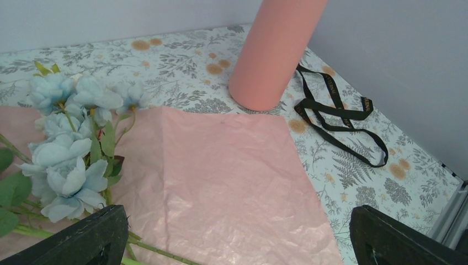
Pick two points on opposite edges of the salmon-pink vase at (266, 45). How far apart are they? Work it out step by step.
Real size: about 10.6 cm
Opposite edges: (247, 36), (299, 60)
Apparent size = sqrt((299 - 247)^2 + (60 - 36)^2) = 57 px
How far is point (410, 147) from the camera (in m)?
0.605
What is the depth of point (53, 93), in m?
0.306
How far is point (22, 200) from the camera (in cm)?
28.2
